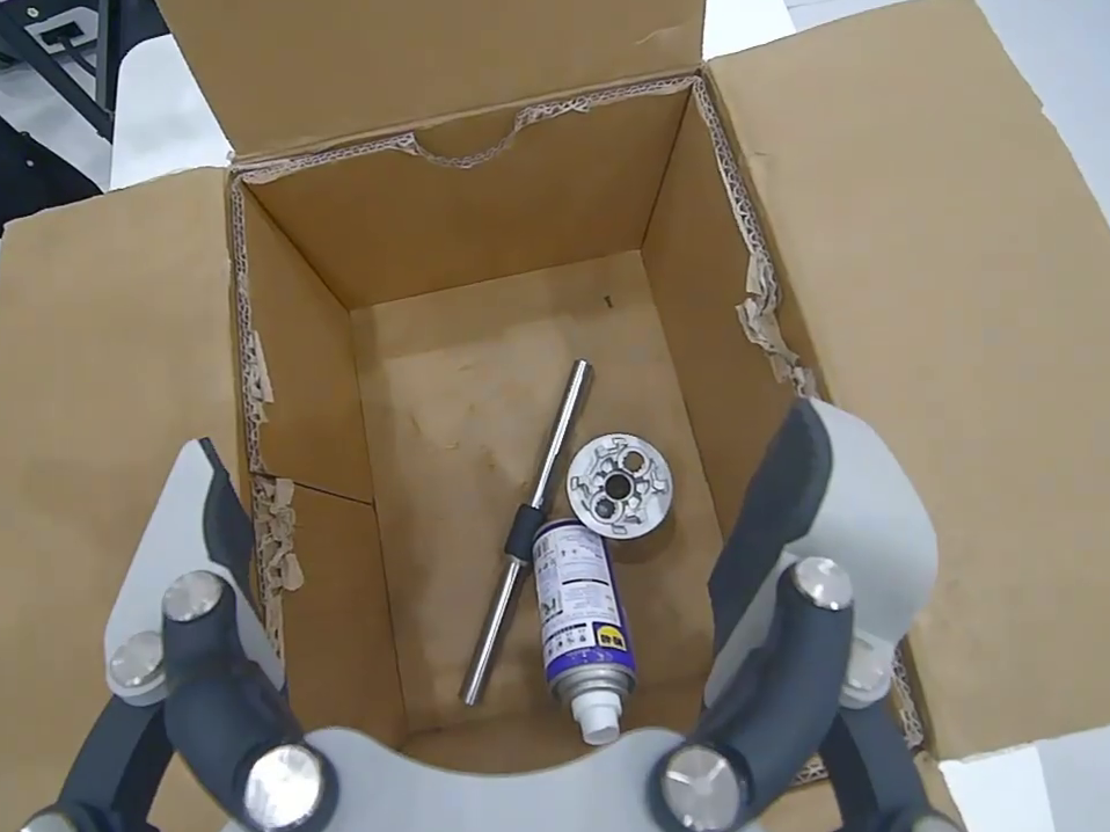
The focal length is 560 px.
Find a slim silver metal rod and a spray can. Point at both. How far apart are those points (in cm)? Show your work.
Slim silver metal rod: at (493, 630), depth: about 32.6 cm
Spray can: at (585, 630), depth: about 26.6 cm
Gap in the image plane: about 5.5 cm
Depth gap = 32.6 - 26.6 = 6.0 cm
Straight-line distance = sqrt(gap in the image plane^2 + depth gap^2) = sqrt(5.5^2 + 6.0^2) = 8.1 cm
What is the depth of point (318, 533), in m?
0.27
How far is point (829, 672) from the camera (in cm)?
6.3
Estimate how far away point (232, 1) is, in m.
0.22
